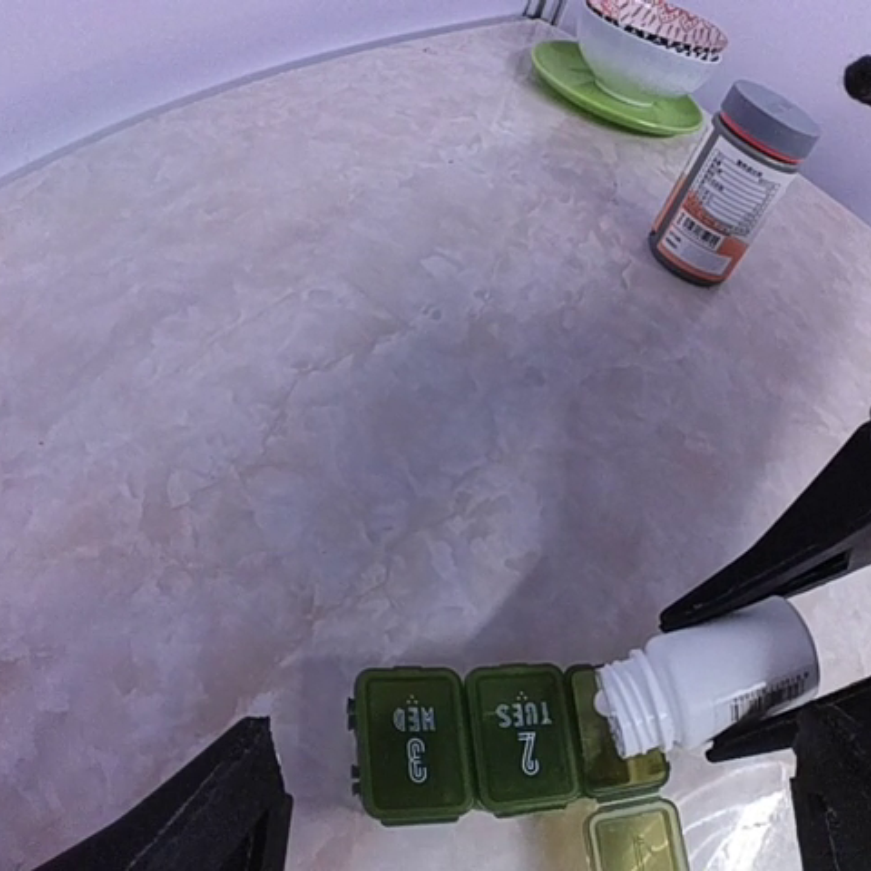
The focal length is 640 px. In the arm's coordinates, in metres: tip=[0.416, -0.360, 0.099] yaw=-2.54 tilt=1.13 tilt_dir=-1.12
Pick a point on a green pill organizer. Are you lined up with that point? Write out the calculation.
Green pill organizer: at (510, 743)
Where the gripper would land if lowered straight down: (459, 791)
Gap right in the picture ≈ 0.014 m
Gap up in the picture ≈ 0.013 m
Picture right, in the arm's axes = (cos(yaw), sin(yaw)) = (cos(-2.54), sin(-2.54)) = (-0.824, -0.566)
Picture up, in the arm's axes = (-sin(yaw), cos(yaw)) = (0.566, -0.824)
Move = gap right × picture right + gap up × picture up = 0.014 × (-0.824, -0.566) + 0.013 × (0.566, -0.824) = (-0.004, -0.019) m
Target = tip + move = (0.416, -0.360) + (-0.004, -0.019) = (0.412, -0.379) m
Distance to move = √((-0.004)² + (-0.019)²) = 0.019 m
Lined up (within 0.02 m)? 0.019 < 0.02, so yes
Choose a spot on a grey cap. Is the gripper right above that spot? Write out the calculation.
Grey cap: at (764, 117)
Where the gripper would land if lowered straight down: (459, 791)
Gap right in the picture ≈ 0.115 m
Gap up in the picture ≈ 0.263 m
Picture right, in the arm's axes = (cos(yaw), sin(yaw)) = (cos(-2.54), sin(-2.54)) = (-0.824, -0.566)
Picture up, in the arm's axes = (-sin(yaw), cos(yaw)) = (0.566, -0.824)
Move = gap right × picture right + gap up × picture up = 0.115 × (-0.824, -0.566) + 0.263 × (0.566, -0.824) = (0.054, -0.282) m
Target = tip + move = (0.416, -0.360) + (0.054, -0.282) = (0.470, -0.642) m
Distance to move = √(0.054² + (-0.282)²) = 0.287 m
Lined up (within 0.02 m)? 0.287 ≥ 0.02, so no
